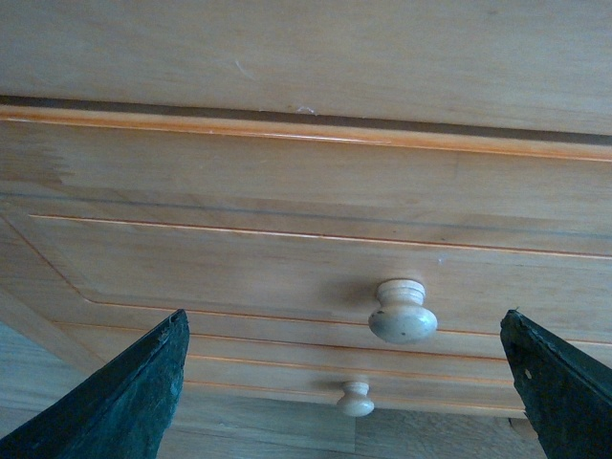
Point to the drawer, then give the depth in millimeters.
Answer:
[240,259], 140 millimeters

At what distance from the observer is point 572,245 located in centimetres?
11.6

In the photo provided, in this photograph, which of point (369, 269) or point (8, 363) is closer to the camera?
point (369, 269)

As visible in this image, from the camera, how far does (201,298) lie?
0.562ft

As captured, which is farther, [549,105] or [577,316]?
[577,316]

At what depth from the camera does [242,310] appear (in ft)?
0.587

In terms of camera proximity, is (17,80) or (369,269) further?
(369,269)

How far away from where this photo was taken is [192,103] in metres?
0.089

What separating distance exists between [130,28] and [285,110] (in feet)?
0.116

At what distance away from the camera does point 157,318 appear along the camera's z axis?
7.79 inches

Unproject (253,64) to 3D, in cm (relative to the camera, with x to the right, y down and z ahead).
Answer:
(-1.1, -3.6, 8.0)

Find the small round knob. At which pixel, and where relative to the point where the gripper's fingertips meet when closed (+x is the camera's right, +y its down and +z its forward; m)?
(402, 312), offset (0.025, 0.004, 0.030)

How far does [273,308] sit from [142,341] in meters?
0.093

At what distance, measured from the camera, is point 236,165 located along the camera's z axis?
10.1 centimetres

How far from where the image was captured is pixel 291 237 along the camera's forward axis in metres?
0.126

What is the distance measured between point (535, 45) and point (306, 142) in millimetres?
50

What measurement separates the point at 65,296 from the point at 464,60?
0.647 feet

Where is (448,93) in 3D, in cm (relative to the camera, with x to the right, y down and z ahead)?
(3.1, -3.0, 8.1)

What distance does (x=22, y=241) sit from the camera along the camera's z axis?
145 millimetres
